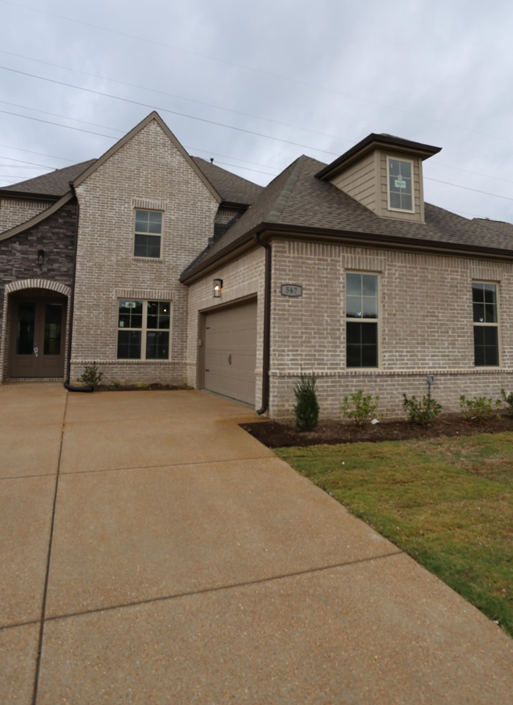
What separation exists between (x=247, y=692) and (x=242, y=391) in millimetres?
7665

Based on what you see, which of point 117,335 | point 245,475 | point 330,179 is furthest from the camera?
point 117,335

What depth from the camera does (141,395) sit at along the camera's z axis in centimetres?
1115

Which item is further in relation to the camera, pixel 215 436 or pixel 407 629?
pixel 215 436

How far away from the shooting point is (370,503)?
3.79 m

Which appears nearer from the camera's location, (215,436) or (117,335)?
(215,436)

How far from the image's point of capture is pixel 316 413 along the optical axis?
6.93 metres

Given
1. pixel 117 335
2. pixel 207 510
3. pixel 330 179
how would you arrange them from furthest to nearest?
pixel 117 335 > pixel 330 179 > pixel 207 510

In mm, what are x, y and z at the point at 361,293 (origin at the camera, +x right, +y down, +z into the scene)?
(2174, -1211, 8292)

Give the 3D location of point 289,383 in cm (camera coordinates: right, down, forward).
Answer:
(64, 59, 758)

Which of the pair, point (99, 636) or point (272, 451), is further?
point (272, 451)

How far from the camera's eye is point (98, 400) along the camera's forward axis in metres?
10.0

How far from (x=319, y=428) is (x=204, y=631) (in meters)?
5.18

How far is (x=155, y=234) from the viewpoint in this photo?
1360 cm

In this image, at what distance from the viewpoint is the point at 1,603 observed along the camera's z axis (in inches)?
93.7

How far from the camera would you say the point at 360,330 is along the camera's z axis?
820 cm

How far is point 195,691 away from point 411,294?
8153 millimetres

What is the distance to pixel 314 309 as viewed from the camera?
7844 millimetres

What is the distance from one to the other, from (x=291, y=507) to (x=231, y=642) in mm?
1790

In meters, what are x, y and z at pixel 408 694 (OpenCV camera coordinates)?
(0.66, 1.49, 1.68)

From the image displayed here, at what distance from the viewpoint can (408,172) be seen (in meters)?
9.57

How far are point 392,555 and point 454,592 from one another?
0.51 metres

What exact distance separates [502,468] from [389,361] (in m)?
3.54
